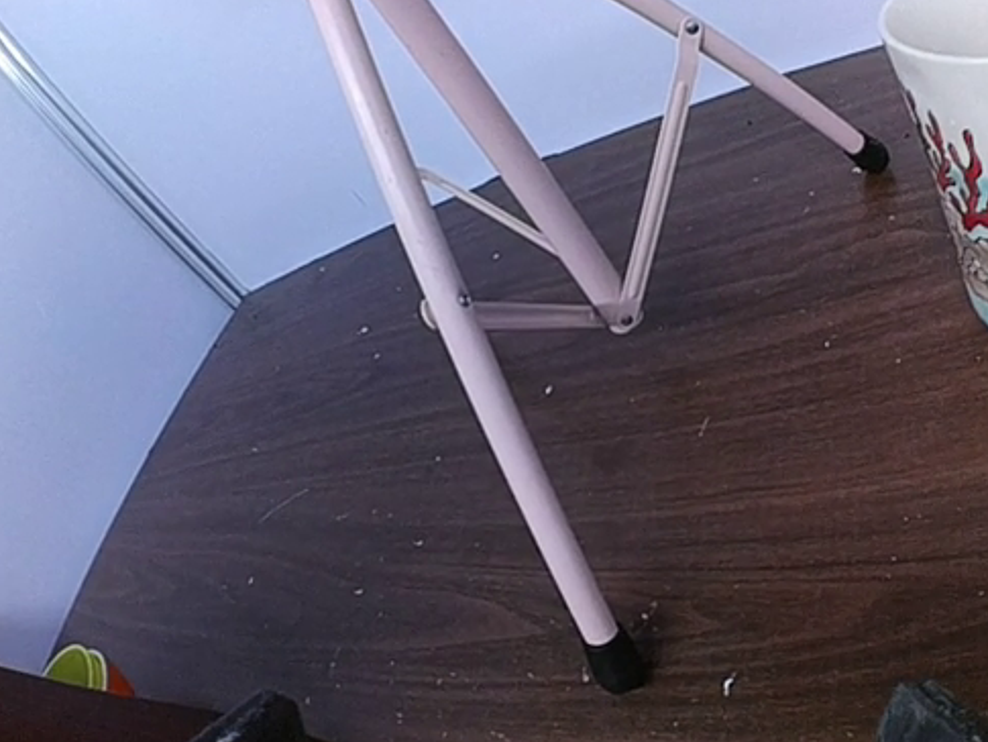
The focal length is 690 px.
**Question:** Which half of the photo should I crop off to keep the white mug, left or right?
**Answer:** left

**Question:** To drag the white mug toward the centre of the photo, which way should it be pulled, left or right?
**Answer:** left

